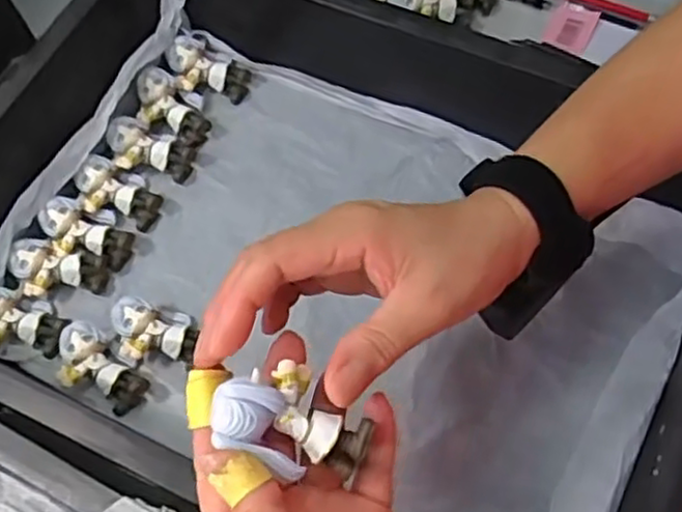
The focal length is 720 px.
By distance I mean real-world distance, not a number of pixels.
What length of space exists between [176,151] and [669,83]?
1.042 ft

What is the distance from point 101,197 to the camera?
1.613ft

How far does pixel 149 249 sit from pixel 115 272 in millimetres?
27

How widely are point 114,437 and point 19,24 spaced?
1.167 feet

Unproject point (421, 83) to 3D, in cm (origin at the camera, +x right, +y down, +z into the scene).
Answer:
(5.2, -11.0, 46.9)

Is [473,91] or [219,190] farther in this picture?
[219,190]

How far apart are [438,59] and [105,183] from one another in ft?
0.763

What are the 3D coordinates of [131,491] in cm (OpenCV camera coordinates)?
(-9.6, 10.8, 32.7)

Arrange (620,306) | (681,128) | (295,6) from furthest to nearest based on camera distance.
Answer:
(295,6), (620,306), (681,128)

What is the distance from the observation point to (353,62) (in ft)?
1.592

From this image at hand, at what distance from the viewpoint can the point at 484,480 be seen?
39.1 centimetres

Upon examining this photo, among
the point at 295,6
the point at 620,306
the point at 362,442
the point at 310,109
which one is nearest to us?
the point at 362,442

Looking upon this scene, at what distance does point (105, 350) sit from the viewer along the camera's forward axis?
0.443 metres

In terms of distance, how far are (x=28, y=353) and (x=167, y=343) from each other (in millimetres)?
92

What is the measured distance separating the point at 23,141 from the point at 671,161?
1.287ft

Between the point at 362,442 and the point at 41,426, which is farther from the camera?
the point at 41,426

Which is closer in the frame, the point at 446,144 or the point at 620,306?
the point at 620,306

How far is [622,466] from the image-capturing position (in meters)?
0.361

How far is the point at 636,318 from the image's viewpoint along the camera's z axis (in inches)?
16.60

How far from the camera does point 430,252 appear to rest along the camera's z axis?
0.946 ft

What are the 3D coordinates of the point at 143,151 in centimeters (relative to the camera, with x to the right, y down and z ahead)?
(-13.4, -7.0, 50.6)

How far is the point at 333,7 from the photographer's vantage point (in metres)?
0.461

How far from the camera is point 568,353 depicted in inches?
16.53
